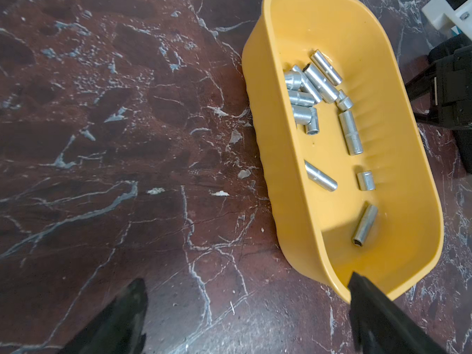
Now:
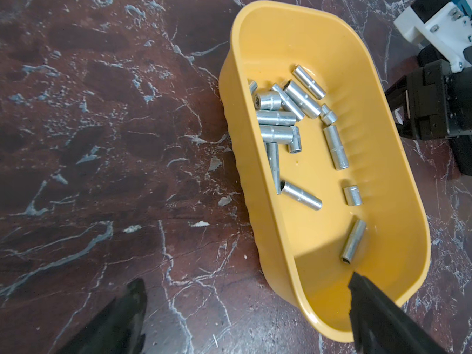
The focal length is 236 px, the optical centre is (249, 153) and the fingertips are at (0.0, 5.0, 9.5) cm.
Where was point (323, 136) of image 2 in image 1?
[338, 121]
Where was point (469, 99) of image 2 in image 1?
out of view
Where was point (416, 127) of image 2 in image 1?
[441, 114]
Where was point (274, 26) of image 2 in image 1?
[299, 5]
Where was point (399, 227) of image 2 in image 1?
[411, 212]
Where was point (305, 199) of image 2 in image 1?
[321, 179]
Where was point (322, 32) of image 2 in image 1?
[343, 17]
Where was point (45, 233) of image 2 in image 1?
[73, 185]
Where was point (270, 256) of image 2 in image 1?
[291, 229]
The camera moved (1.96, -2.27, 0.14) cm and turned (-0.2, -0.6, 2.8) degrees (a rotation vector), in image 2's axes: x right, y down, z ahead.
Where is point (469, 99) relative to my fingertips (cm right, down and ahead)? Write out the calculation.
Same point in image 1: out of view, so can't triangulate
Depth ≈ 21.4 cm
Right of the camera ≈ 20.0 cm
Down from the camera ≈ -4.6 cm
Offset = (right, down, depth) - fingertips = (20.0, -4.6, 21.4) - (0.0, 5.0, 9.5) = (20.0, -9.6, 11.9) cm
Between the fingers? no
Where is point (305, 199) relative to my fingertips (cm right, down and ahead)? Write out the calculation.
Same point in image 1: (321, 179)
Lens distortion: small
Corrected for the turn = (321, 179) rotated by (0.2, 0.6, -2.8) degrees = (325, 175)
Disparity in y = 175 - 199 = -24 px
Pixels from centre = 175 - 153 = 22 px
Depth = (focal length × move down - pixels from centre × move ahead) / disparity = (236 × (-2.27) - 22 × 0.14) / (-24) = (-535.72 - 3.08) / (-24) = -538.8 / (-24) = 22.4 cm
Right of the camera ≈ 5.3 cm
Down from the camera ≈ 4.1 cm
Offset = (right, down, depth) - fingertips = (5.3, 4.1, 22.4) - (0.0, 5.0, 9.5) = (5.3, -0.9, 12.9) cm
Between the fingers? no
